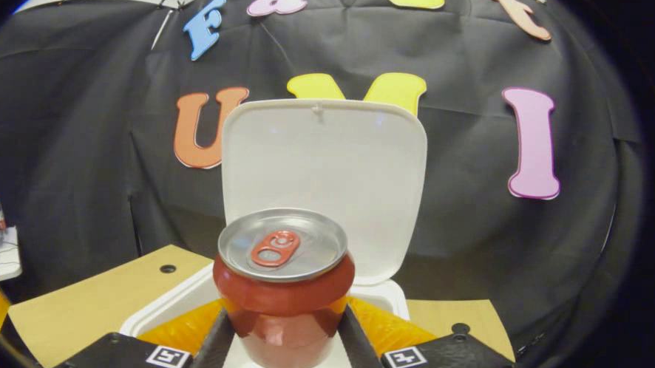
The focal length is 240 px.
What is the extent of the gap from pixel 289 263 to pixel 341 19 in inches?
29.19

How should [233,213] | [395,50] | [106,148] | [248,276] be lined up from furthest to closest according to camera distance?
[106,148] > [395,50] > [233,213] > [248,276]

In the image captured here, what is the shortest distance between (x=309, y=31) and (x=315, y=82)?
8.40 inches

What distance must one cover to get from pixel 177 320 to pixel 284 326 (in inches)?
2.43

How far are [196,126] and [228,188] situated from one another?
0.619m

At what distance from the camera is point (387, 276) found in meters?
0.227

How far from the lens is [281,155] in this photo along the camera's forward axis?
0.220 metres

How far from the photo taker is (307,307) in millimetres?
80

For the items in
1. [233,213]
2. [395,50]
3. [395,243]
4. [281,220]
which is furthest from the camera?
[395,50]

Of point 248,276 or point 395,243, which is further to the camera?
point 395,243

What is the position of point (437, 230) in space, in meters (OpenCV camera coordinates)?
(0.270, 0.121, 0.517)

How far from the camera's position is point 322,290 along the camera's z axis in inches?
3.38

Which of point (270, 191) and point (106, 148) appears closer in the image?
point (270, 191)

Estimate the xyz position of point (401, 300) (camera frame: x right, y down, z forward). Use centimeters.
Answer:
(7.5, 12.3, 19.3)

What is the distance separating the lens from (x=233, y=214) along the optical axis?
0.245m

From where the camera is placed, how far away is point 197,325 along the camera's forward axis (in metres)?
0.085

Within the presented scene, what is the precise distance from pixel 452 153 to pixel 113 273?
3.522ft

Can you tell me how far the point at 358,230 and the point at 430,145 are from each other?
38.5cm

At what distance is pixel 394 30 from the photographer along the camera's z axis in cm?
49.8

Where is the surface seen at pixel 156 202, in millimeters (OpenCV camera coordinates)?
(-694, 81, 777)

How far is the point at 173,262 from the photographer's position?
2.129ft

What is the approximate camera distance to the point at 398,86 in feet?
1.691

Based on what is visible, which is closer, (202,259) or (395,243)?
(395,243)
